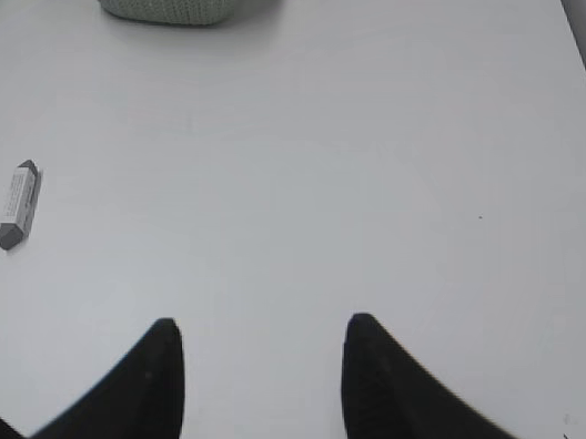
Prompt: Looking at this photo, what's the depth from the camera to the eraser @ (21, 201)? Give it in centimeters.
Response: 36.3 cm

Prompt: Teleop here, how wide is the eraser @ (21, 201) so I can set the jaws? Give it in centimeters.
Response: 1.8 cm

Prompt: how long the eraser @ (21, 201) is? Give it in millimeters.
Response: 63 mm

